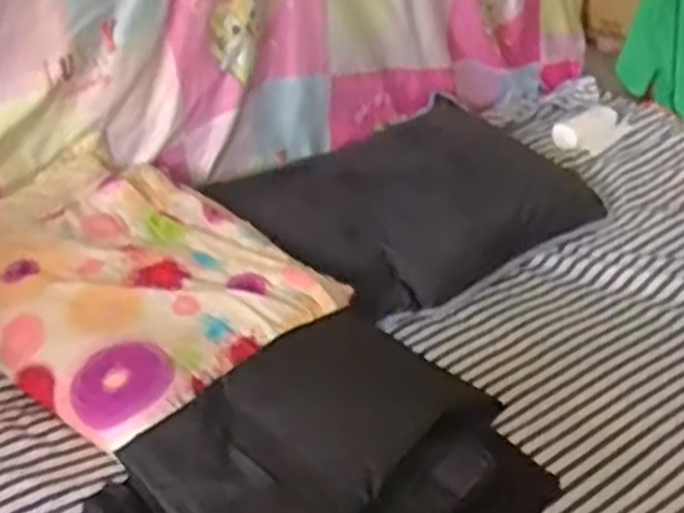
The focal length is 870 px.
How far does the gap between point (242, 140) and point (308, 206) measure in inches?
7.61

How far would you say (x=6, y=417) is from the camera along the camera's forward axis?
960 millimetres

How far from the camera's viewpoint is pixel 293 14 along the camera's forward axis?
136.7 centimetres

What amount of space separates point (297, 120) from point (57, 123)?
16.27 inches

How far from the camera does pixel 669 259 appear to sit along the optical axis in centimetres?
133.6

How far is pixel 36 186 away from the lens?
118.9 cm

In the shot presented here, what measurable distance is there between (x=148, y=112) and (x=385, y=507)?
83.6cm

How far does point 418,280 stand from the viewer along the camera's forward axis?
51.20 inches

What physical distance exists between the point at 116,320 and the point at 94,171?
1.257 ft

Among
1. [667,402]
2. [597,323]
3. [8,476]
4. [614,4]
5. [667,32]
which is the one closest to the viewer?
[8,476]

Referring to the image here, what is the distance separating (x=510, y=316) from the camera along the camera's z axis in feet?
4.08

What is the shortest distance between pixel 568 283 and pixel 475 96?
49.5 centimetres

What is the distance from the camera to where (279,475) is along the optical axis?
0.63 m

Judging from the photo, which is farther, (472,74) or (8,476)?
(472,74)

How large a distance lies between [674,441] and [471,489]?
52.0 cm

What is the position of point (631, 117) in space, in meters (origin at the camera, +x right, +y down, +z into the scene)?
(0.556, -0.268, 1.697)

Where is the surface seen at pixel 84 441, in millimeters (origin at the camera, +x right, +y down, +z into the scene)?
(-283, 203, 948)

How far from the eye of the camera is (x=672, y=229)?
1394mm

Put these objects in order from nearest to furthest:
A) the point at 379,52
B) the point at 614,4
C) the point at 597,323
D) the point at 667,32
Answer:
the point at 597,323 → the point at 379,52 → the point at 667,32 → the point at 614,4

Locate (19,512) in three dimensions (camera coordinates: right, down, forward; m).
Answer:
(-0.330, 0.262, 0.882)

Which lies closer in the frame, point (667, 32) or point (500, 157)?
point (500, 157)

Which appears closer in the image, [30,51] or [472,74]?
[30,51]

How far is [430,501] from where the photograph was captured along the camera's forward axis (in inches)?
24.04
